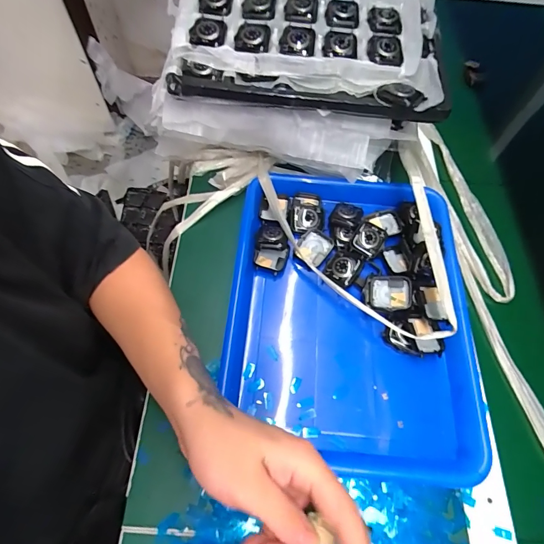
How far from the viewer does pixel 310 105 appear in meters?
0.397

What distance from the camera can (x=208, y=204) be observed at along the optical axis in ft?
1.526

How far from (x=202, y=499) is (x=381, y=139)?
414 millimetres

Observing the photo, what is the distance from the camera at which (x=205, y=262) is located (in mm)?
477

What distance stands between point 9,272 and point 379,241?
0.357 meters

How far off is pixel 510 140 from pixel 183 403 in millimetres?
1051

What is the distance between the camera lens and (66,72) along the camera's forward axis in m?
1.210

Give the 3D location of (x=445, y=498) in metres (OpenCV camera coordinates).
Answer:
(0.156, 0.204, 0.327)

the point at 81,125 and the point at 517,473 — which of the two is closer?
the point at 517,473

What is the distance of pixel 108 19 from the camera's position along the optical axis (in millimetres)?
1415

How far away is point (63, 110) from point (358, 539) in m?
1.517

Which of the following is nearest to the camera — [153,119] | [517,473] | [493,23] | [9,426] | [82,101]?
[9,426]

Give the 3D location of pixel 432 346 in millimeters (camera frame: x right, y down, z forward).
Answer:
(163, 76, 370)

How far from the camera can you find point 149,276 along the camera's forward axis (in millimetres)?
354

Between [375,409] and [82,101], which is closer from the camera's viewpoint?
[375,409]

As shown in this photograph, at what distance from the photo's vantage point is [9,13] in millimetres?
1045

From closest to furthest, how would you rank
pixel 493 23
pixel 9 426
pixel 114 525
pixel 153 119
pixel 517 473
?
pixel 9 426
pixel 517 473
pixel 114 525
pixel 153 119
pixel 493 23

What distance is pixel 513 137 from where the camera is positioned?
3.029ft

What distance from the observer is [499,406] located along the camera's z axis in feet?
1.232

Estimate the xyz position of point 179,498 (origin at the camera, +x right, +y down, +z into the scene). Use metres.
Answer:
(-0.082, 0.201, 0.322)

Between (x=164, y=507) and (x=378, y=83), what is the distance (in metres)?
0.463

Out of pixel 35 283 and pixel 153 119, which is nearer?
pixel 35 283
